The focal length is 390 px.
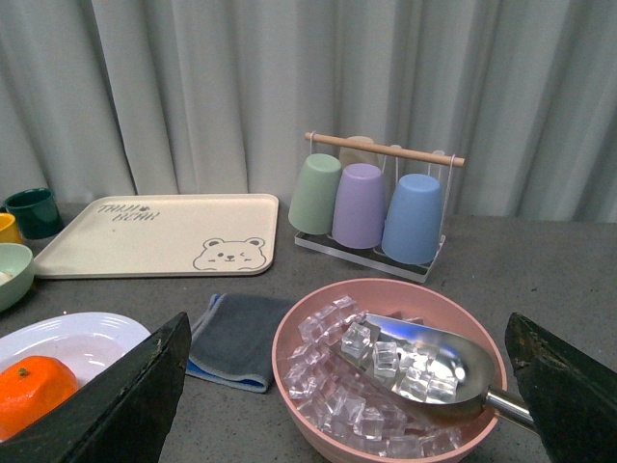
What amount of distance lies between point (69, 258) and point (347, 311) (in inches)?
19.36

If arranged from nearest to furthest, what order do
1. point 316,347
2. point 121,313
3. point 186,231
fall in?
point 316,347
point 121,313
point 186,231

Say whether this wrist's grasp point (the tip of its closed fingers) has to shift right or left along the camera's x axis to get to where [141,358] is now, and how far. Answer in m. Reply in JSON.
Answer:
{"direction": "left", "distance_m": 0.043}

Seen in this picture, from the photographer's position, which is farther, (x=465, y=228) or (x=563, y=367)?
(x=465, y=228)

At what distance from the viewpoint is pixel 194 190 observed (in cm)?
81.8

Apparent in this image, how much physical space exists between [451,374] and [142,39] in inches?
26.97

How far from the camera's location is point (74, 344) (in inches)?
17.76

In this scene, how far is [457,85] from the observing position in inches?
25.85

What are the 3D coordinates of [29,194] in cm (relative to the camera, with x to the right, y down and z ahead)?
(-52.2, -7.8, 71.0)

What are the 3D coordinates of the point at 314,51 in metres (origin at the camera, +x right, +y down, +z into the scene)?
(0.010, -0.310, 0.642)

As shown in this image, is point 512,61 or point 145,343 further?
point 512,61

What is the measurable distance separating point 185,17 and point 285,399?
1.965ft

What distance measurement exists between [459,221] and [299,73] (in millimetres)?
411

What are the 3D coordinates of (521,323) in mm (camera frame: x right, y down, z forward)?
(52, 22, 94)

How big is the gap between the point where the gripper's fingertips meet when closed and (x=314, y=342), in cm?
29.9

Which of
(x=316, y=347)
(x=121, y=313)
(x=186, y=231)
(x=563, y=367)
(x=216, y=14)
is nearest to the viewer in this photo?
(x=563, y=367)

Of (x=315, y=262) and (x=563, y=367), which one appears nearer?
(x=563, y=367)

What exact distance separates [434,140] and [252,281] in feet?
1.42

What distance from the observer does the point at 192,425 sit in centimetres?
38.2

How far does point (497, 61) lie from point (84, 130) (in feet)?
2.53

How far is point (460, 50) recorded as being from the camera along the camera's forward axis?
630mm

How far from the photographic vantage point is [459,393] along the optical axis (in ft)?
1.00

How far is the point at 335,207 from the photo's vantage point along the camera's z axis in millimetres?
569

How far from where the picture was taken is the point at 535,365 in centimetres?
8.8

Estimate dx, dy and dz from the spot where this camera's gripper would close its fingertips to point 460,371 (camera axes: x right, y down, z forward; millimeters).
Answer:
(120, 92, 223)

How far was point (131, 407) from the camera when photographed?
7.2 centimetres

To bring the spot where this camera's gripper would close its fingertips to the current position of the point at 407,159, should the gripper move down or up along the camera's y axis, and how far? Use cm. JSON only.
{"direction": "up", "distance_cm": 14.4}
